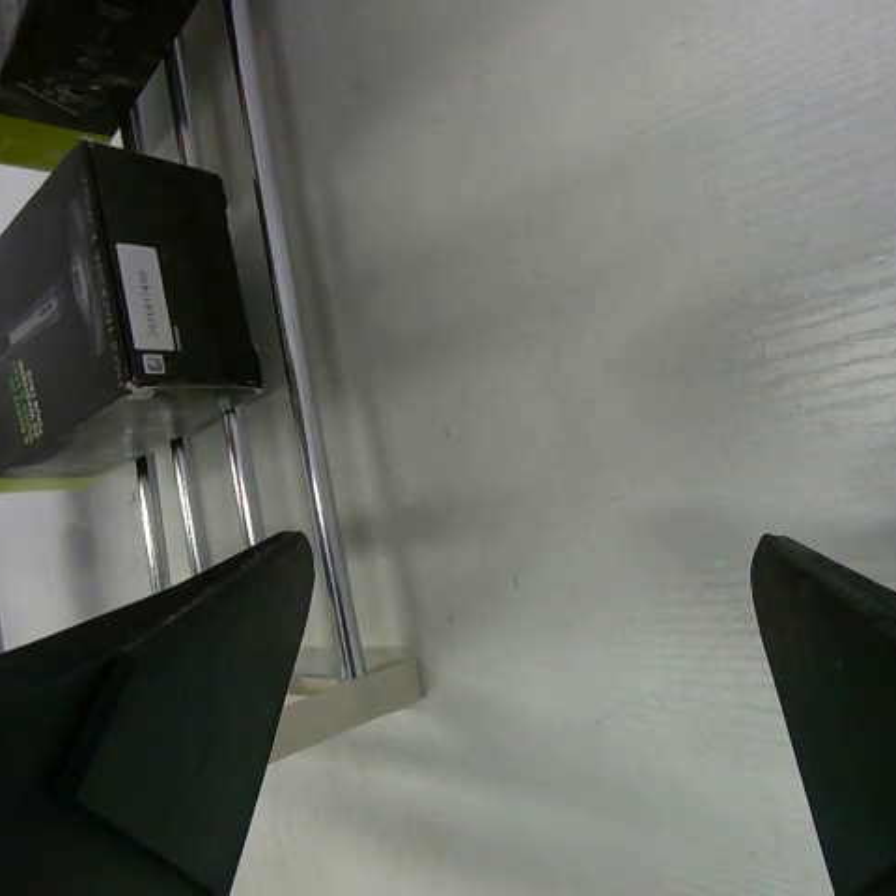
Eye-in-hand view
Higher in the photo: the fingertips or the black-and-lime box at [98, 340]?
The black-and-lime box at [98, 340]

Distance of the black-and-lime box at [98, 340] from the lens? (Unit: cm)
26.9cm

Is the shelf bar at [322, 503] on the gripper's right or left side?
Left

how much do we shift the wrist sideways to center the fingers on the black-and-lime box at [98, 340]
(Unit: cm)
Left 15.7cm

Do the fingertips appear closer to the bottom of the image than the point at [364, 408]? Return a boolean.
True

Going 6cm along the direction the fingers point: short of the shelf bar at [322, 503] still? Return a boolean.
True

